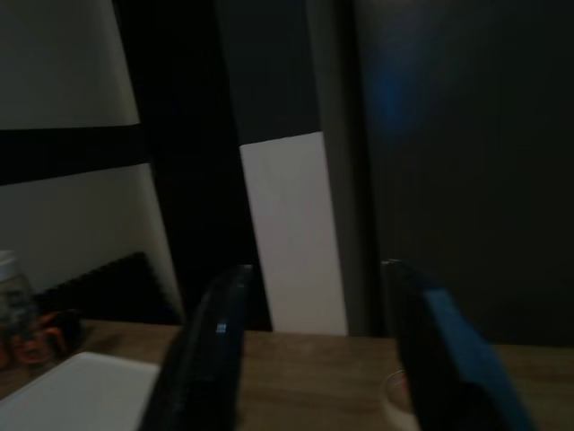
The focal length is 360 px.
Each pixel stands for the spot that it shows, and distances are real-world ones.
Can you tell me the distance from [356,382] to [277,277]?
21.3 centimetres

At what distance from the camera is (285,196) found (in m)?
0.594

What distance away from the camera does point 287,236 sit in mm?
607

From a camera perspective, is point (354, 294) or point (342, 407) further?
point (354, 294)

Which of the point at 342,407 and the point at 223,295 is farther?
the point at 342,407

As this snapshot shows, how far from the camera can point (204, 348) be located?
0.239 ft

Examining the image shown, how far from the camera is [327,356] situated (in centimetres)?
56.6

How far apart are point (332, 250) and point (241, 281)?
50.4 centimetres

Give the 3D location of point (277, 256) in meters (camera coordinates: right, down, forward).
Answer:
(-0.018, 0.077, 0.622)

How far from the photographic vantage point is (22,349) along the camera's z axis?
1.933ft

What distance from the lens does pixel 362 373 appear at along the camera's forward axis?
0.503m

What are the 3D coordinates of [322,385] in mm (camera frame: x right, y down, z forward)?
(47, 237, 492)

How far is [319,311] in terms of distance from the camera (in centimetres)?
61.2

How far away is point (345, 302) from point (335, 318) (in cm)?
3.2

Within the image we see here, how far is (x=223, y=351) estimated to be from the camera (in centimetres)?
7.5

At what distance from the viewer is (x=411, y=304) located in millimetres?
84

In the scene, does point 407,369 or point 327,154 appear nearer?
point 407,369

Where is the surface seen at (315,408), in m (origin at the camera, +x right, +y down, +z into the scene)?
(0.034, 0.243, 0.448)

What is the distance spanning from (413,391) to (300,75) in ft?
1.693

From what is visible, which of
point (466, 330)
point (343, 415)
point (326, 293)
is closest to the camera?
point (466, 330)

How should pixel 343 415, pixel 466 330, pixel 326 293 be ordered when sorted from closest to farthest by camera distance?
pixel 466 330
pixel 343 415
pixel 326 293

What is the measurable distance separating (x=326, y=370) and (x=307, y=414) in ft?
0.317

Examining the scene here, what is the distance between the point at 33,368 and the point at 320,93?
0.648 metres
